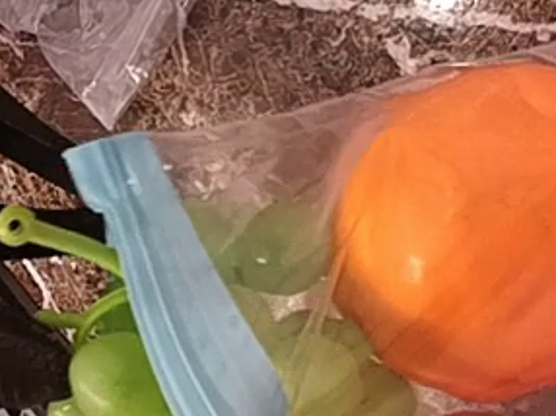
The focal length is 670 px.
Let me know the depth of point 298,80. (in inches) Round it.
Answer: 10 inches.
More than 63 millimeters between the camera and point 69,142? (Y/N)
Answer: Y.
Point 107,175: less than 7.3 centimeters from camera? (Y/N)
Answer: N.
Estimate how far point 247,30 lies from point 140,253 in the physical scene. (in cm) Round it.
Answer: 18 centimeters.
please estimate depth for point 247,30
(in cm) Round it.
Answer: 26 centimeters.
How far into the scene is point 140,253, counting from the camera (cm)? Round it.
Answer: 10 centimeters.
